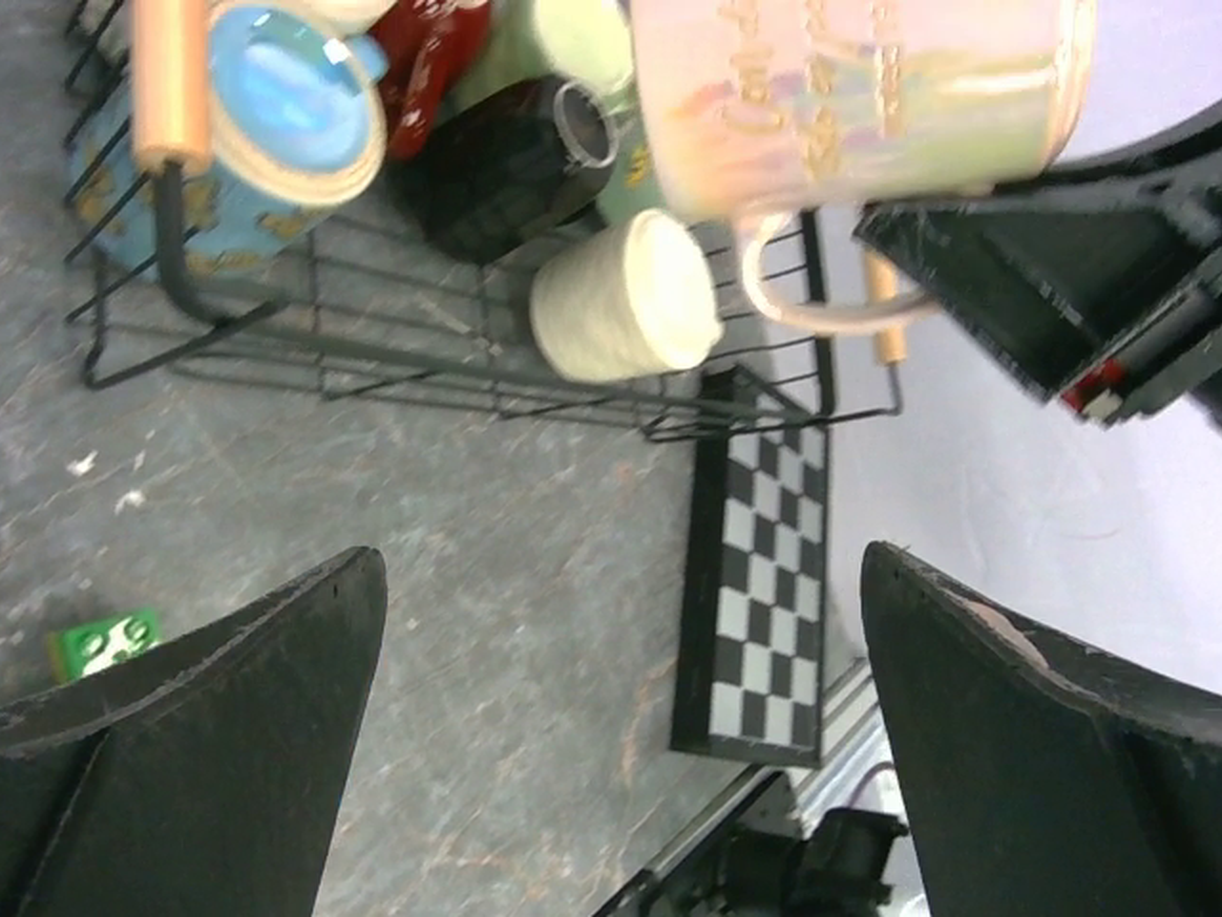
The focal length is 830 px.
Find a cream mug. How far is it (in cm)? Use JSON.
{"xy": [816, 100], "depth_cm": 22.4}
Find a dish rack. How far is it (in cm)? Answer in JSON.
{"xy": [382, 323], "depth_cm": 48.0}
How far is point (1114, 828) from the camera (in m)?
0.071
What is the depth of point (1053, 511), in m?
0.721
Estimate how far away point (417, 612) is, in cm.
47.2
